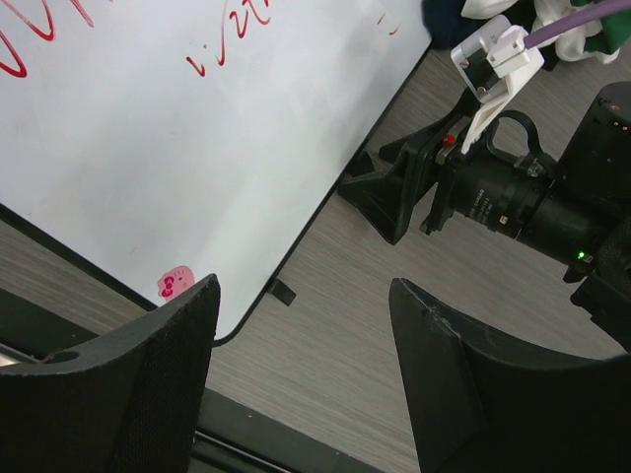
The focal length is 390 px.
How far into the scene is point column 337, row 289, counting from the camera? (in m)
approximately 0.374 meters
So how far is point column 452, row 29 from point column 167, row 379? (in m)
approximately 0.432 meters
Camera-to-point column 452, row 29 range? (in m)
approximately 0.397 meters
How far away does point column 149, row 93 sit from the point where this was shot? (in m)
approximately 0.195 meters
